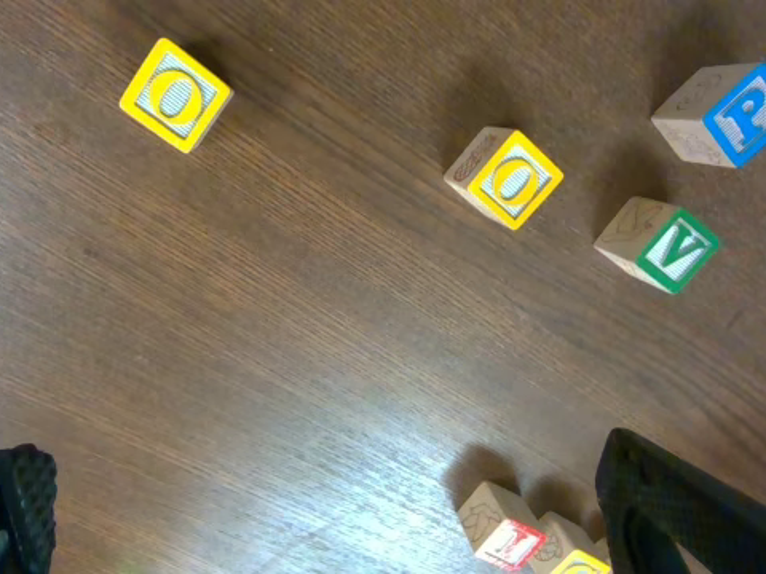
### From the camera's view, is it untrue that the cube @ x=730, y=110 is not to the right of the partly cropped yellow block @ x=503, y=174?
yes

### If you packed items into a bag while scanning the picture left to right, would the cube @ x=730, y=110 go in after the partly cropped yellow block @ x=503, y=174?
yes

